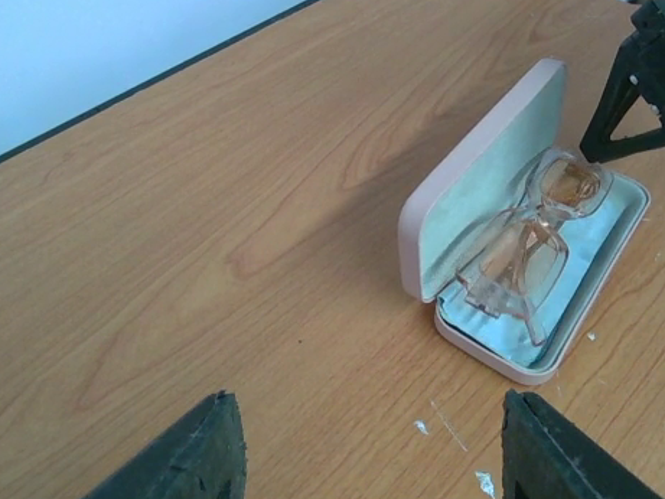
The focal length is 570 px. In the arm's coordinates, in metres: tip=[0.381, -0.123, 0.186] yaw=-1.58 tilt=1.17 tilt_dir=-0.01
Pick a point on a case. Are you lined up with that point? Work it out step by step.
Case: at (482, 172)
Going straight down, the gripper lands: below the image
Gap right in the image ≈ 0.056 m
Gap up in the image ≈ 0.175 m
Image right, in the arm's axes = (cos(yaw), sin(yaw)) = (cos(-1.58), sin(-1.58)) = (-0.009, -1.000)
Image up, in the arm's axes = (-sin(yaw), cos(yaw)) = (1.000, -0.009)
Move = gap right × image right + gap up × image up = 0.056 × (-0.009, -1.000) + 0.175 × (1.000, -0.009) = (0.174, -0.058) m
Goal = tip + move = (0.381, -0.123) + (0.174, -0.058) = (0.555, -0.181) m
Length of the move = √(0.174² + (-0.058)²) = 0.183 m
Lined up (within 0.02 m)? 0.183 ≥ 0.02, so no
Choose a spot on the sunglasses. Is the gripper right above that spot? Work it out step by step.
Sunglasses: at (535, 234)
Going straight down, the gripper lands: below the image
Gap right in the image ≈ 0.093 m
Gap up in the image ≈ 0.175 m
Image right, in the arm's axes = (cos(yaw), sin(yaw)) = (cos(-1.58), sin(-1.58)) = (-0.009, -1.000)
Image up, in the arm's axes = (-sin(yaw), cos(yaw)) = (1.000, -0.009)
Move = gap right × image right + gap up × image up = 0.093 × (-0.009, -1.000) + 0.175 × (1.000, -0.009) = (0.174, -0.095) m
Goal = tip + move = (0.381, -0.123) + (0.174, -0.095) = (0.555, -0.218) m
Length of the move = √(0.174² + (-0.095)²) = 0.198 m
Lined up (within 0.02 m)? 0.198 ≥ 0.02, so no
